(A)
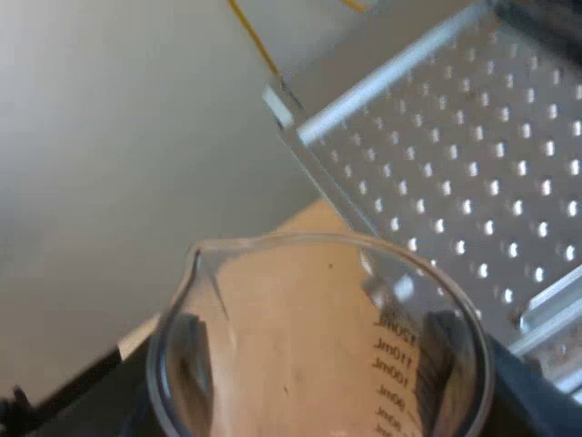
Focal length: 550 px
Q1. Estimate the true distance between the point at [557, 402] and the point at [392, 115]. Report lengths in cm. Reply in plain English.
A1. About 29.3 cm, straight-line.

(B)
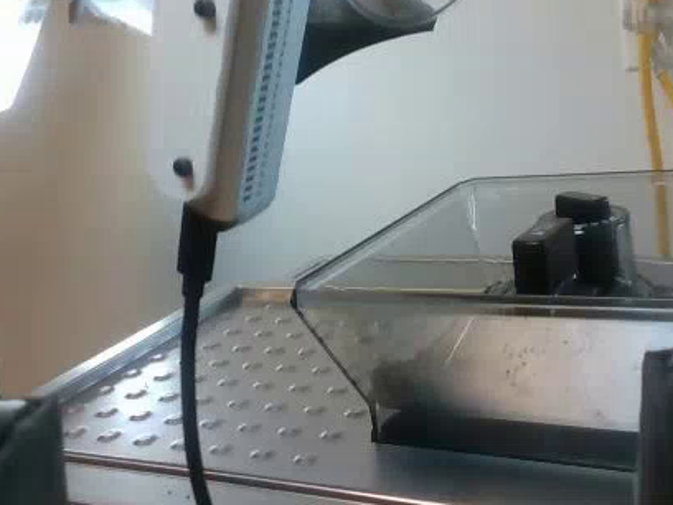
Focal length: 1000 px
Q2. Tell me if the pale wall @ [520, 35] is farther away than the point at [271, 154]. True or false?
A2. true

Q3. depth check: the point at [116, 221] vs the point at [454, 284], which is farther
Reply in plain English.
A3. Probably the point at [116, 221].

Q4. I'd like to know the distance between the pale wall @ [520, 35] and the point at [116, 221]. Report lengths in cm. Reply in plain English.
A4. 67.0 cm or so.

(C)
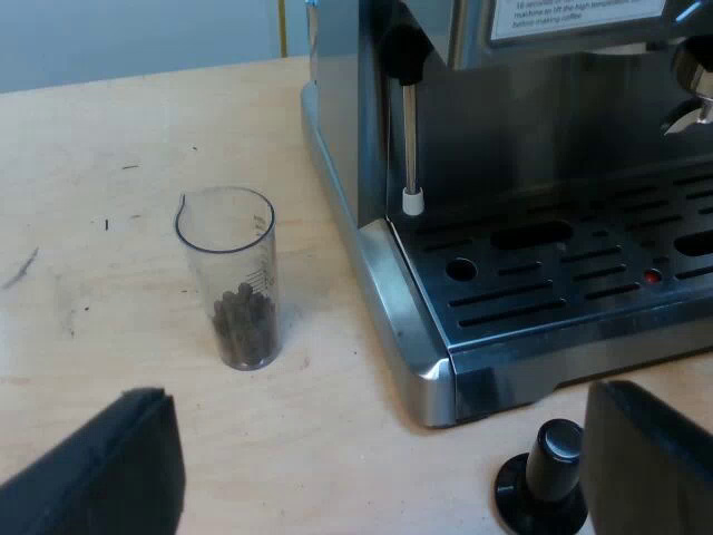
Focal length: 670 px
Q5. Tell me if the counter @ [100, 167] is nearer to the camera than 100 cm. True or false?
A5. true

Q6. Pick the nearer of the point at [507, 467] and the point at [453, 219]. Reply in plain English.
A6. The point at [507, 467] is in front.

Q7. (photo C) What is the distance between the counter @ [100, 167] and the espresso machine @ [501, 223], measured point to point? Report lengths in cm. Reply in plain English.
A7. ~33.0 cm

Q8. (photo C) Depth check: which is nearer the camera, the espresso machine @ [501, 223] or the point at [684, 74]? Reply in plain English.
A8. The point at [684, 74] is closest.

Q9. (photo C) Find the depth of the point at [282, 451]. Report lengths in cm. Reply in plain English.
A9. Estimated at 38.7 cm.

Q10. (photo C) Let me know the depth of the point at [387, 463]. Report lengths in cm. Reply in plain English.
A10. I'd estimate 38.3 cm.

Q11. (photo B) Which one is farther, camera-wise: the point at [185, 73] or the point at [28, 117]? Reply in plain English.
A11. The point at [28, 117] is further.

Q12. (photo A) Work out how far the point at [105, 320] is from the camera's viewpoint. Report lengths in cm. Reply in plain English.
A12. Around 138.3 cm.

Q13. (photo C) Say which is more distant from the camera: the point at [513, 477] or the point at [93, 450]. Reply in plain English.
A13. The point at [513, 477], it's more distant.

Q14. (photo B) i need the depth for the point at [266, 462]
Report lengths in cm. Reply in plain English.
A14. Maybe 33.9 cm.

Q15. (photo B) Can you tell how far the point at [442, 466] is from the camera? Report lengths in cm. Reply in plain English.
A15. Close to 32.1 cm.

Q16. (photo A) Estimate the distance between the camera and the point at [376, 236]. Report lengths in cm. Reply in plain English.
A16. Approximately 31.4 cm.

